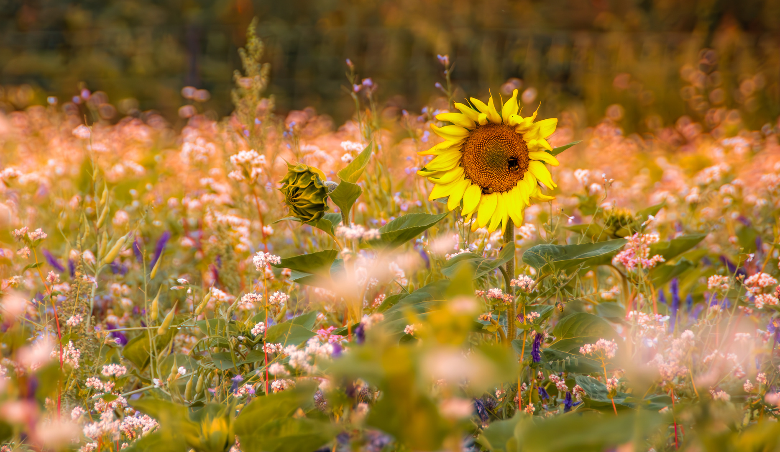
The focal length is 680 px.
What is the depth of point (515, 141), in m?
0.66
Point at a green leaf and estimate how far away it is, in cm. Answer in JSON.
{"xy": [569, 255], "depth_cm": 64.4}
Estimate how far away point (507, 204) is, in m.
0.67
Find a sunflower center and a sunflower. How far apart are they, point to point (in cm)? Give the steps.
Sunflower center: at (494, 157), depth ≈ 67.2 cm
Sunflower: at (491, 162), depth ≈ 67.3 cm
Gap across the image ≈ 0.5 cm
Depth gap = 67.3 - 67.2 = 0.1 cm
Total distance = √(gap across the image² + depth gap²) = √(0.5² + 0.1²) = 0.5 cm
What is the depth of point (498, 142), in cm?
67.1
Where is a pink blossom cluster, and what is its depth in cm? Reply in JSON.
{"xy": [639, 252], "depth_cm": 71.1}
